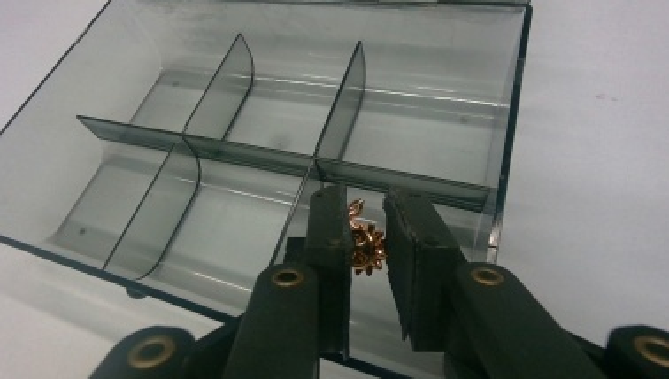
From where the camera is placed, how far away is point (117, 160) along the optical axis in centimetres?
18.9

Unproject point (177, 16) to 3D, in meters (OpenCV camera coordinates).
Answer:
(-0.076, -0.083, 0.186)

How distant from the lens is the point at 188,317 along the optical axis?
0.144m

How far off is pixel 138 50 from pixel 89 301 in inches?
4.94

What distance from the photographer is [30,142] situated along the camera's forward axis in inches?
6.16

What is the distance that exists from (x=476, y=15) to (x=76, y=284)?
0.192m

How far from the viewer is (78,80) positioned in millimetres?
171

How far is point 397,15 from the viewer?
150 millimetres

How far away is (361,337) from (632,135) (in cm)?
12.8

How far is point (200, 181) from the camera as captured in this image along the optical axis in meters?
0.171

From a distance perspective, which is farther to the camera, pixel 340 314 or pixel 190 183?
pixel 190 183

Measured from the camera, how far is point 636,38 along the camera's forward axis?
0.169m

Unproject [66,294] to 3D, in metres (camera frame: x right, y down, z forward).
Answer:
(-0.113, 0.044, 0.159)

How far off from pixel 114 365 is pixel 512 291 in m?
0.062

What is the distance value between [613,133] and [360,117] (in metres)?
0.100

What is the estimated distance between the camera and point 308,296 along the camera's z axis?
0.064 m

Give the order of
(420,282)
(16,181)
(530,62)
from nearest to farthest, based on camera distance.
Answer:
(420,282) < (16,181) < (530,62)

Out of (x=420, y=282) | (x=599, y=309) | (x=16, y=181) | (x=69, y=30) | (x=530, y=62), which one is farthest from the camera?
(x=69, y=30)

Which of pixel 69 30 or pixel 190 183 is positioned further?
pixel 69 30

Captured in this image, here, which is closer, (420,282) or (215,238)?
(420,282)

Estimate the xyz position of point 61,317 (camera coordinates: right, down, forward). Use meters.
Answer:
(-0.112, 0.052, 0.154)

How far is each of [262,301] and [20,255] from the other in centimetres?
17.3

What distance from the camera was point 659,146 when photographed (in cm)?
14.4
